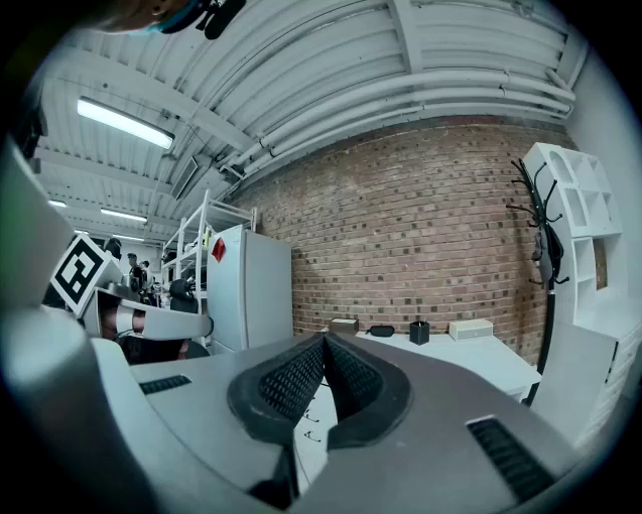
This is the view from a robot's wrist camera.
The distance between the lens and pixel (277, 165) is 1.75 m.
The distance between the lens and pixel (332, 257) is 1.27 m.
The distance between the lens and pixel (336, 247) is 1.26 m.
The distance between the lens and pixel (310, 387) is 0.08 m.
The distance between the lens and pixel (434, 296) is 0.87 m.
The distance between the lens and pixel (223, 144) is 1.57 m.
